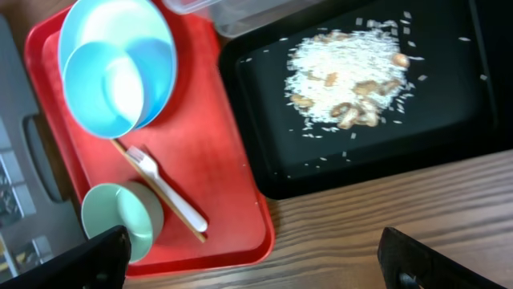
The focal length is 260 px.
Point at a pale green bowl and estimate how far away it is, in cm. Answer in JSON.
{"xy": [123, 204], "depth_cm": 40.5}
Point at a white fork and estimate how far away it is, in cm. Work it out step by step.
Pixel: (147, 164)
Opposite edges: (130, 146), (206, 229)
Span in the image = sqrt((206 - 130)^2 + (229 - 146)^2) = 113 px
True span: about 16.3 cm
Distance from the camera = focal length * true span / span in the image = 260 * 16.3 / 113 = 37.5 cm
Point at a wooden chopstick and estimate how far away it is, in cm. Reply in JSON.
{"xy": [118, 145], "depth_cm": 38.3}
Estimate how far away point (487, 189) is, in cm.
27.9
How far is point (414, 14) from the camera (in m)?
0.264
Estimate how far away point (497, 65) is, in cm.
24.7
